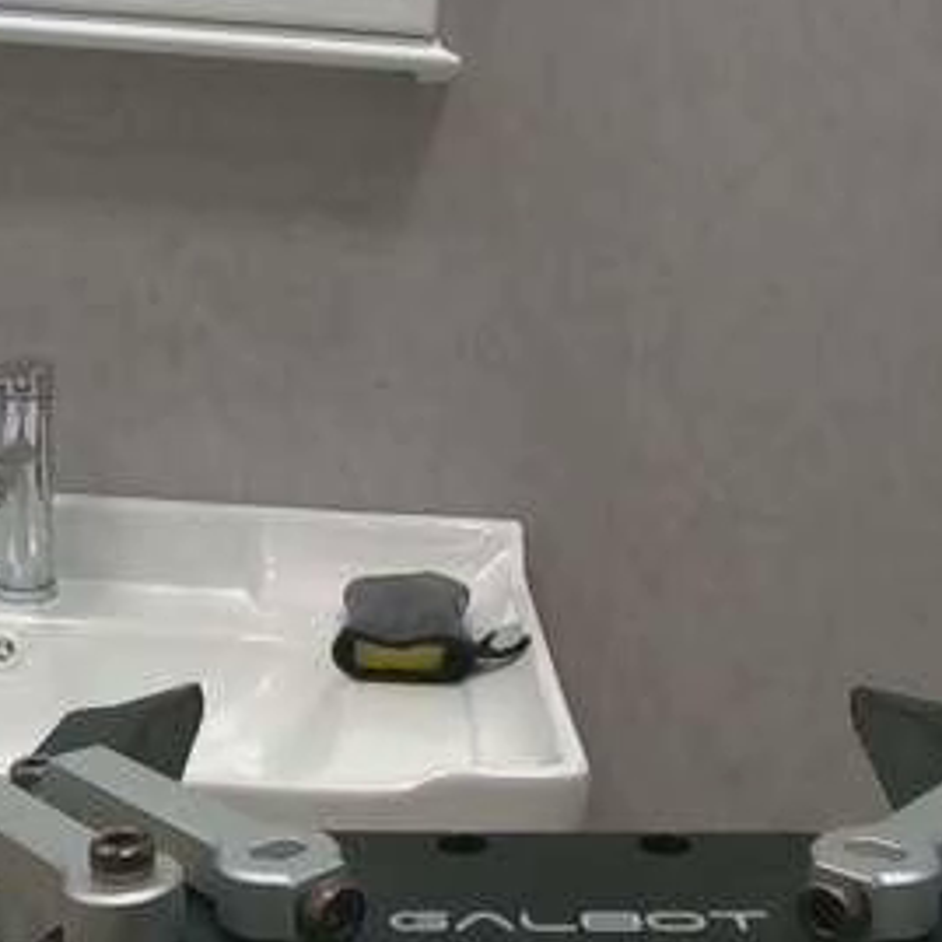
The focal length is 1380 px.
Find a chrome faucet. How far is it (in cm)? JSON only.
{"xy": [8, 485], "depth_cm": 98.8}
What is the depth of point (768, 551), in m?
1.21
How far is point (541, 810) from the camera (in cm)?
75.6
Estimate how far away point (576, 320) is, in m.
1.17
